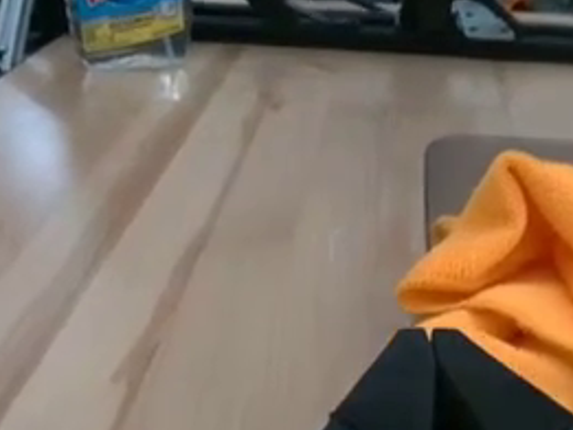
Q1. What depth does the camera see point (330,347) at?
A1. 32.1 centimeters

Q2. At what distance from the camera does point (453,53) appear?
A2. 67.2 centimeters

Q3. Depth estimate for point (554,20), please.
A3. 71.7 centimeters

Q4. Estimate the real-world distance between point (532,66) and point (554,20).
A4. 10.5 centimeters

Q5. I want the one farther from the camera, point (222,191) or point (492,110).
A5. point (492,110)

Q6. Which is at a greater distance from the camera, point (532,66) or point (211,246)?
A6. point (532,66)

